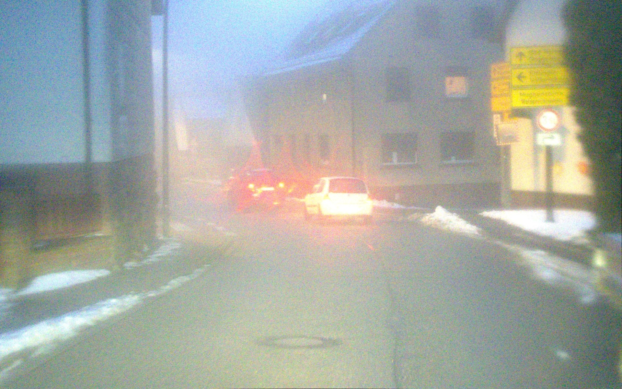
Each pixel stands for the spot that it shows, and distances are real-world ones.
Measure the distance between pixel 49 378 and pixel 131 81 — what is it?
10.4 meters

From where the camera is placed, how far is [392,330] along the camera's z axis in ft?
35.9

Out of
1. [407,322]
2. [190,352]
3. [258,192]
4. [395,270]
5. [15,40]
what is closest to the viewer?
[190,352]

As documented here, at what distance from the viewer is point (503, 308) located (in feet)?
43.0

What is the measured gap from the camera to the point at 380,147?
49.9 meters

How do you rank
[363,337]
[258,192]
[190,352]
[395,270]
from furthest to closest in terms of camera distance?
[258,192] → [395,270] → [363,337] → [190,352]

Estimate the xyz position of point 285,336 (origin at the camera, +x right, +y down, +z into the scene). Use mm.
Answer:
(-224, 1358, 10426)

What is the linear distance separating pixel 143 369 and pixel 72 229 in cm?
709

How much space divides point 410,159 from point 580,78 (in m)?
23.0

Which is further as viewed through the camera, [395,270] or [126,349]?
[395,270]

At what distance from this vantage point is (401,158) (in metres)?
50.2

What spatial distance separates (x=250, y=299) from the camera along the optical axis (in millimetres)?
13174

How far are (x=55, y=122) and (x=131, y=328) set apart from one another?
5.46 metres

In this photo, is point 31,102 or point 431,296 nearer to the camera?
point 431,296

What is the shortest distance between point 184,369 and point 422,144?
42.2 metres

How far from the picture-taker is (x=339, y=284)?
50.1 feet

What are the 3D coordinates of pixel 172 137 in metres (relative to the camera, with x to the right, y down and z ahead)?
(-2.92, -1.14, 23.82)

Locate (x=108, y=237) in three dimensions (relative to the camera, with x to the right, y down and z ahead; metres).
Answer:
(-2.78, 0.64, 15.40)

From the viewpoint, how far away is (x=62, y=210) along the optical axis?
15.2m

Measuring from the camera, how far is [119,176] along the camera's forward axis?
1552cm

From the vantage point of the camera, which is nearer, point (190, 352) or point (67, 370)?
point (67, 370)

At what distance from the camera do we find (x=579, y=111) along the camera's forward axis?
91.3 feet

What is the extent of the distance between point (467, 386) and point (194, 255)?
11.6m
